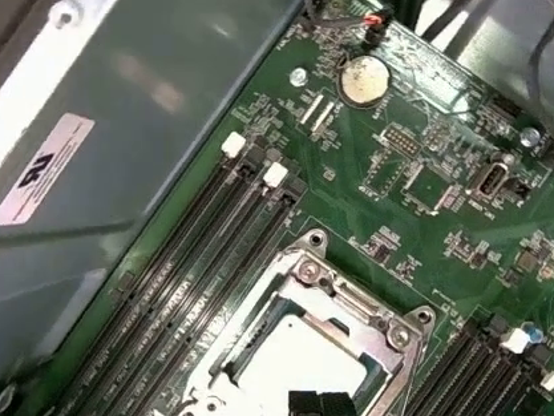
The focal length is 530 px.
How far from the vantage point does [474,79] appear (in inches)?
8.69

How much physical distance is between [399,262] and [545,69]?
110 mm

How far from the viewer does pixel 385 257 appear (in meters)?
0.223

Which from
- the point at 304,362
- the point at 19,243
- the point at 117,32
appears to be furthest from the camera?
the point at 304,362

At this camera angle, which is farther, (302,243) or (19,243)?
(302,243)

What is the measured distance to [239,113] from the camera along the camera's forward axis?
0.740 feet

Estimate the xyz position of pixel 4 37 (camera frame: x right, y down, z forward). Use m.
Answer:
(-0.041, -0.025, 0.078)

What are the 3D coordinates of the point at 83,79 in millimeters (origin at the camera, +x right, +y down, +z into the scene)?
(-40, -27, 108)

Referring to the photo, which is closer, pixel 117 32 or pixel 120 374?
pixel 117 32

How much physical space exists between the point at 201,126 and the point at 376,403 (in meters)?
0.136

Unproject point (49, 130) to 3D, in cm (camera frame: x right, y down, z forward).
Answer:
(-4.8, -1.6, 11.0)

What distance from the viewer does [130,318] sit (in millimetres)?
229

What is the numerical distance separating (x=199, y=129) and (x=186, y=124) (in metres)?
0.021

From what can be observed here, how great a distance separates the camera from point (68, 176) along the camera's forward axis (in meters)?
0.132

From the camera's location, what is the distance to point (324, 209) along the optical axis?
224 millimetres

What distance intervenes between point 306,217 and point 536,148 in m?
0.101

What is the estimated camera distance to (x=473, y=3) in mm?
234

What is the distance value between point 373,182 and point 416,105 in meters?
0.038

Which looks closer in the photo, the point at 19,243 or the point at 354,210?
the point at 19,243

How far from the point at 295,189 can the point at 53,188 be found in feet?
0.333

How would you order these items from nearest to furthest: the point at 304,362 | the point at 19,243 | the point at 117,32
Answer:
the point at 117,32, the point at 19,243, the point at 304,362

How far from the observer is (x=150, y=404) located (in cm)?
22.9

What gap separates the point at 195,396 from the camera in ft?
0.743
